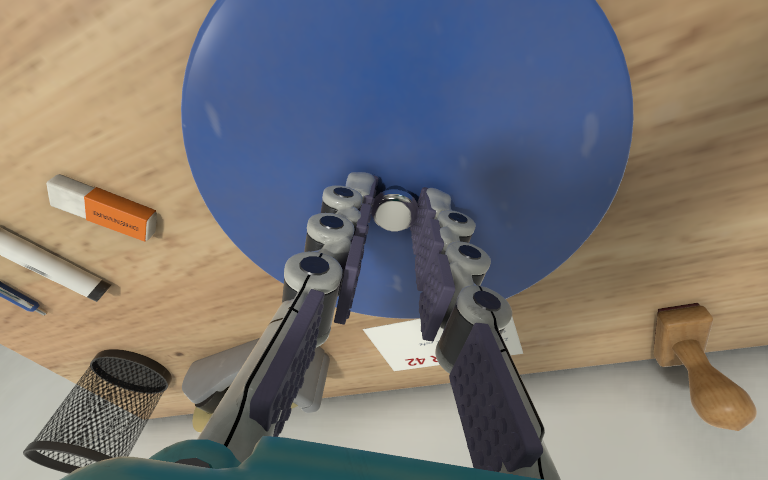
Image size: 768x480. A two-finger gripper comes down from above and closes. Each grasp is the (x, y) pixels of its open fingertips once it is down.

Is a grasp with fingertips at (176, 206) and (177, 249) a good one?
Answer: No

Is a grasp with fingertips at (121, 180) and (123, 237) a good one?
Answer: Yes

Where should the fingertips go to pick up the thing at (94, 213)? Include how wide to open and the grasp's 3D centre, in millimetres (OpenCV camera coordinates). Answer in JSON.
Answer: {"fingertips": [[117, 172], [124, 242]], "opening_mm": 66, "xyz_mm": [-180, -20, 245]}

